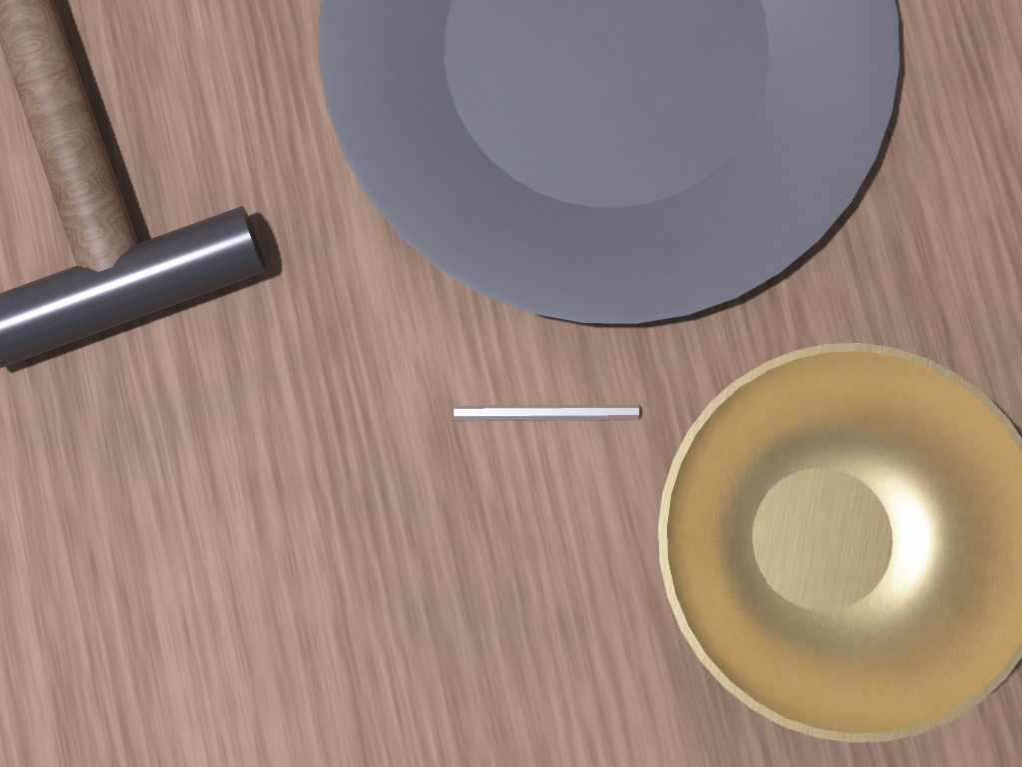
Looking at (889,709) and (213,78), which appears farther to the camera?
(213,78)

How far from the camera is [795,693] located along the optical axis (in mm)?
474

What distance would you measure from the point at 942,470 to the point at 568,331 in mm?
152

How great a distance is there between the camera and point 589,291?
0.50 meters

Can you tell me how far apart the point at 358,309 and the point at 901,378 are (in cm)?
20.8

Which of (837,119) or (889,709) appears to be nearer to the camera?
(889,709)

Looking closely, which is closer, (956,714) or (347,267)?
(956,714)

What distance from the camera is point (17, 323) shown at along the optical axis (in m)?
0.49

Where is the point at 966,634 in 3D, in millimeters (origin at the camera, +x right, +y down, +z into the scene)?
(166, 91, 477)

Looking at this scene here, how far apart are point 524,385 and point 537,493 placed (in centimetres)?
4.2

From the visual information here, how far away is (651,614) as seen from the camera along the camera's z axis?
504 mm

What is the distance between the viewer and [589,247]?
20.11 inches

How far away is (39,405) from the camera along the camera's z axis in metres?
0.51

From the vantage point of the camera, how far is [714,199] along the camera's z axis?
0.52m

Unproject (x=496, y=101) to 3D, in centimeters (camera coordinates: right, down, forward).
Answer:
(-0.6, -11.3, 52.4)

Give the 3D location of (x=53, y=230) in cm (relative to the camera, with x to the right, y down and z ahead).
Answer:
(-18.1, -6.1, 52.0)

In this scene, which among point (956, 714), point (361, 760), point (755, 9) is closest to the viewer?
point (956, 714)

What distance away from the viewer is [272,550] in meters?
0.51

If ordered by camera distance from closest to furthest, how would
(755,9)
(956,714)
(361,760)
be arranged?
(956,714) < (361,760) < (755,9)

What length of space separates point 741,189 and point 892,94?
2.72 inches

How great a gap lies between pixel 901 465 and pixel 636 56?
19.2 cm

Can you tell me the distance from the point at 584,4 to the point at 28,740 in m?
0.36

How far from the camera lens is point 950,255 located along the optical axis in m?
0.52
